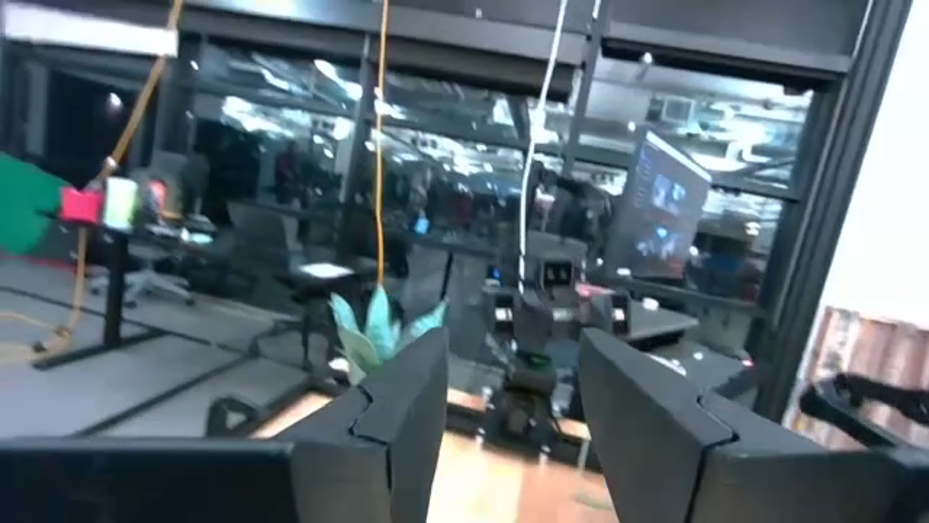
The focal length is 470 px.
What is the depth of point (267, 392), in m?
2.49
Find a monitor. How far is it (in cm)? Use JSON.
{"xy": [659, 209], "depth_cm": 133.4}
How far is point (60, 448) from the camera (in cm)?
3.5
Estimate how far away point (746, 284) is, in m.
3.31
